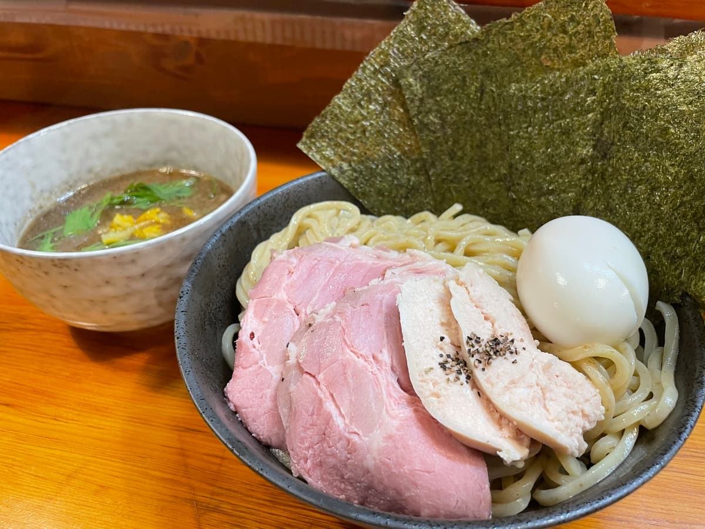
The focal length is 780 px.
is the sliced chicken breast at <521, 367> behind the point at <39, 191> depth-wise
No.

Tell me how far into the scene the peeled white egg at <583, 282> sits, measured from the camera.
27.4 centimetres or so.

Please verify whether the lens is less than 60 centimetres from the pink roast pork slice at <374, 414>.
Yes.

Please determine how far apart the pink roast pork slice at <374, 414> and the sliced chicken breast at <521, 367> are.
About 5.2 centimetres.

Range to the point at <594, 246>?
Approximately 28.2 centimetres.

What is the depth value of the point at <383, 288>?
Approximately 29.0 centimetres.

